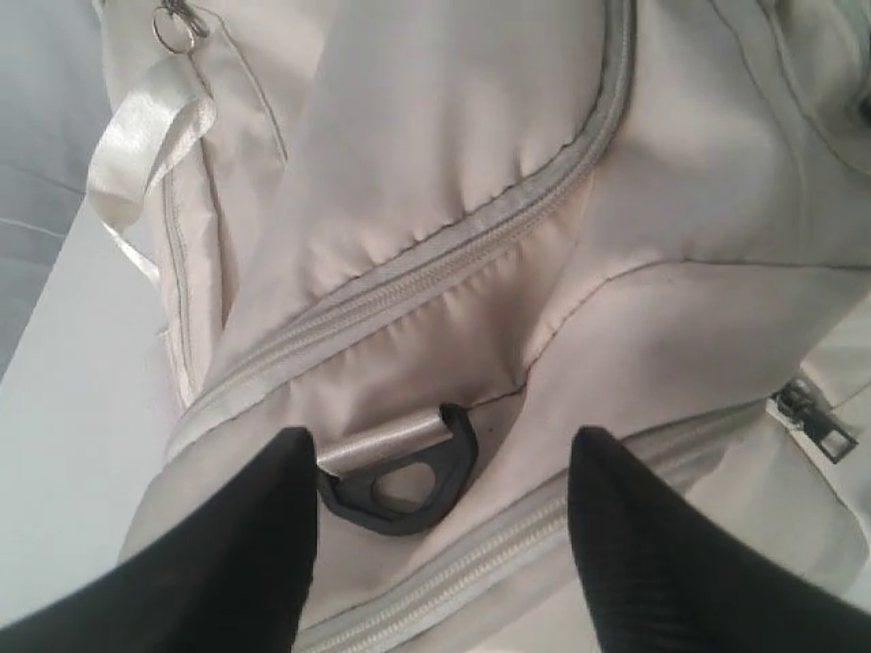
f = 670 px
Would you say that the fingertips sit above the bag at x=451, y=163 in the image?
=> No.
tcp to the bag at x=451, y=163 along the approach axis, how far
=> I'd say 0.088 meters.
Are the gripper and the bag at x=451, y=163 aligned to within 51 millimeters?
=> yes
